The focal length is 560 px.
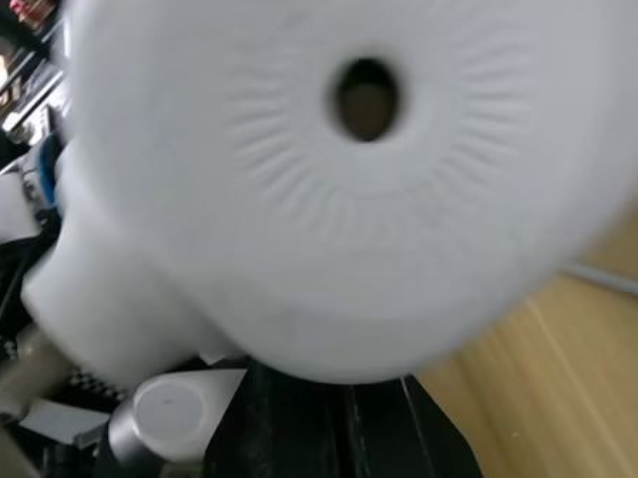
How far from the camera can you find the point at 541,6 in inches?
2.23

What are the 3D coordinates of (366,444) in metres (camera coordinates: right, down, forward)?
(0.005, 0.024, 0.063)

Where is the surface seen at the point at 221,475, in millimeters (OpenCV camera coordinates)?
(-11, 26, 60)

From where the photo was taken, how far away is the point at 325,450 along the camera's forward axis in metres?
0.062

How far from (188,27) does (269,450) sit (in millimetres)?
45

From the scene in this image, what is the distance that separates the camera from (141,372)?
73mm

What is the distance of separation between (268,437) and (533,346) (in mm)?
294

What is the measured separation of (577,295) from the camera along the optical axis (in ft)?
1.069

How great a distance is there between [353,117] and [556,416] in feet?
0.947

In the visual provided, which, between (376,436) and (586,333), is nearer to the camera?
(376,436)

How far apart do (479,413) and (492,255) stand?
0.289 m

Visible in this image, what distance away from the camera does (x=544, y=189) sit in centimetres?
5.8

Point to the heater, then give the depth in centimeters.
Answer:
[366,141], 6.0 centimeters

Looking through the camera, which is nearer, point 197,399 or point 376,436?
point 376,436

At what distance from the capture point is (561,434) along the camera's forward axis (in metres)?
0.294

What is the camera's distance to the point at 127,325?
67mm

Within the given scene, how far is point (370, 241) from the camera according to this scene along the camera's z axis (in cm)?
5.7

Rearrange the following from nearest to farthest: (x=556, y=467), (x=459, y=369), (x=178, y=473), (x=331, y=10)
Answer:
(x=331, y=10)
(x=556, y=467)
(x=459, y=369)
(x=178, y=473)
